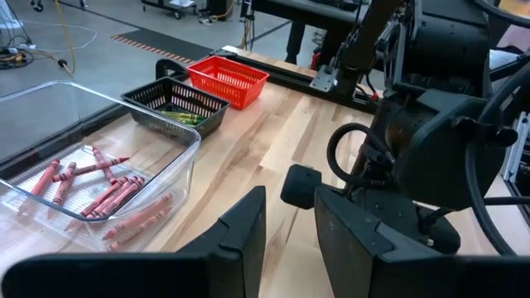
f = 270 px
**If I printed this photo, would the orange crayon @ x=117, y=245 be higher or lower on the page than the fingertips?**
The orange crayon @ x=117, y=245 is lower in the photo.

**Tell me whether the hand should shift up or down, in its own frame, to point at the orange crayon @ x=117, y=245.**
You'd move down.

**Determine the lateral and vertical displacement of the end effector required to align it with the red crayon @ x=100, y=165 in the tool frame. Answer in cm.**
The sideways and vertical offset from the gripper's axis to the red crayon @ x=100, y=165 is 24.7 cm left and 9.3 cm down.

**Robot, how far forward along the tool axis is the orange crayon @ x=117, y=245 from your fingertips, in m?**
About 0.150 m.

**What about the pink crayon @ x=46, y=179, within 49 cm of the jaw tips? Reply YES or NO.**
YES

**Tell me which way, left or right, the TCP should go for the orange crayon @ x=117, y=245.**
Confirmed: left.

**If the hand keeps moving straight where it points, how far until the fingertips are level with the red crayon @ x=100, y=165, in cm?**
About 25.0 cm.

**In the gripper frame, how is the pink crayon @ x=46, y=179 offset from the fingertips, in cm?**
Move 29.8 cm left, 9.7 cm down and 21.5 cm forward.

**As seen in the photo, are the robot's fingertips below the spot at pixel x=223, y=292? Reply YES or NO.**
NO.

